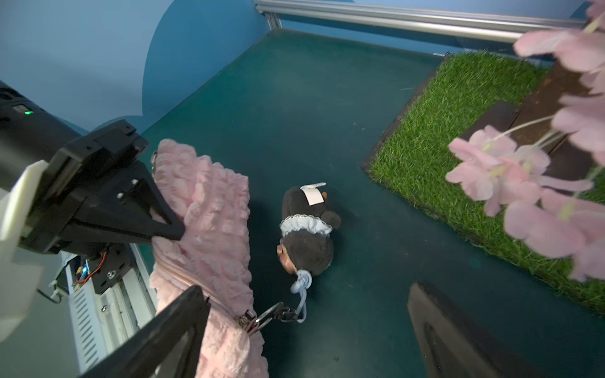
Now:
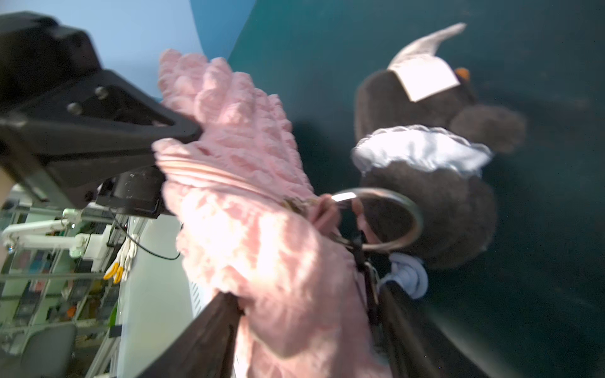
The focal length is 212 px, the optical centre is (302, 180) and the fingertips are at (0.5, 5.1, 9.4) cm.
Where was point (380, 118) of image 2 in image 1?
[296, 209]
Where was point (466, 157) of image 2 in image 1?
[325, 229]
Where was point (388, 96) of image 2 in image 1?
[300, 200]
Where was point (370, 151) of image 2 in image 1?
[291, 223]
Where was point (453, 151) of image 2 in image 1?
[321, 226]
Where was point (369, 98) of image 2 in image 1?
[292, 199]
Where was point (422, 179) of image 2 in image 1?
[311, 236]
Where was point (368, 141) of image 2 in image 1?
[291, 218]
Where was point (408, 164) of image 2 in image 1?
[307, 230]
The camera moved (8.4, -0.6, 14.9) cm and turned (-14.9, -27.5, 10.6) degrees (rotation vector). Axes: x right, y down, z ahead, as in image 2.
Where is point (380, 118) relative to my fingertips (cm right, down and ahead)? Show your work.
Same point in image 1: (296, 209)
Lens distortion: small, but non-square pixels can throw off triangulation
Estimated depth: about 11.3 cm
Right of the camera: about 4.2 cm
Down from the camera: about -3.1 cm
Offset = (right, down, depth) - fingertips = (4.2, -3.1, 11.3) - (0.5, 5.1, 9.4) = (3.7, -8.2, 1.9) cm
Between the fingers? no
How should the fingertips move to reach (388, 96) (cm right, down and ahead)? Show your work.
Same point in image 1: (300, 200)
Lens distortion: small, but non-square pixels can throw off triangulation
Estimated depth: about 11.2 cm
Right of the camera: about 4.6 cm
Down from the camera: about -4.2 cm
Offset = (right, down, depth) - fingertips = (4.6, -4.2, 11.2) - (0.5, 5.1, 9.4) = (4.1, -9.3, 1.8) cm
Between the fingers? no
